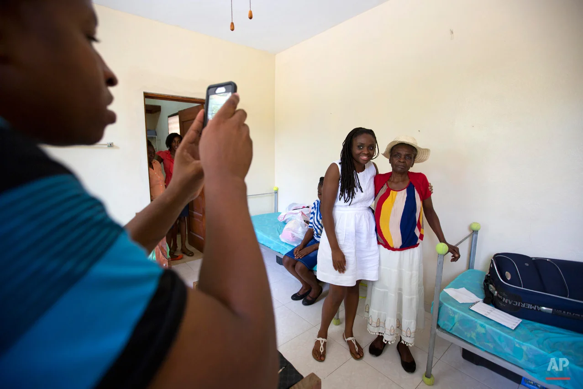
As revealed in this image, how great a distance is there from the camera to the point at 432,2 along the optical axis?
2.28 m

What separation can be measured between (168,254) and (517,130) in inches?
147

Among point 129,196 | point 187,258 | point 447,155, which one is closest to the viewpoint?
point 447,155

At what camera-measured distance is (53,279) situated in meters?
0.21

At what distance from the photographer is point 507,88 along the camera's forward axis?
1.97m

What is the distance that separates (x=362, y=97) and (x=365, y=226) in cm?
163

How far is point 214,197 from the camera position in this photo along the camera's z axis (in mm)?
379

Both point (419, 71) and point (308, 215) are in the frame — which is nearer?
point (419, 71)

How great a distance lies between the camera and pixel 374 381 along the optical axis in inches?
69.9

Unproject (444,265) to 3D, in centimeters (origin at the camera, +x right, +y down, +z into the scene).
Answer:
(138, 64, 243)

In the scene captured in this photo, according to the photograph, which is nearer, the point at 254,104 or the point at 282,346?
the point at 282,346

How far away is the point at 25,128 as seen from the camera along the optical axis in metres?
0.28

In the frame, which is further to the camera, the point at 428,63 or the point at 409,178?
the point at 428,63

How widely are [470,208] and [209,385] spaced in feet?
8.19

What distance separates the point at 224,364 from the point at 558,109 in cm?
250

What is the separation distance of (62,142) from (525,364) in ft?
6.71

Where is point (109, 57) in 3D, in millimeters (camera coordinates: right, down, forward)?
(-1884, -1417, 2783)

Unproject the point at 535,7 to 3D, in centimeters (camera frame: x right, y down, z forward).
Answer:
(166, -127, 183)

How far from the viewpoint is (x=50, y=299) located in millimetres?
208

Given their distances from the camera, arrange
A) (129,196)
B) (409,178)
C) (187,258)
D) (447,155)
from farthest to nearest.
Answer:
(187,258), (129,196), (447,155), (409,178)

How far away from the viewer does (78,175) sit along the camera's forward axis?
0.86 ft

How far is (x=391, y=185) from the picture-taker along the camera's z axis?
1.92 m

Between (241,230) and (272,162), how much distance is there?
3.90 m
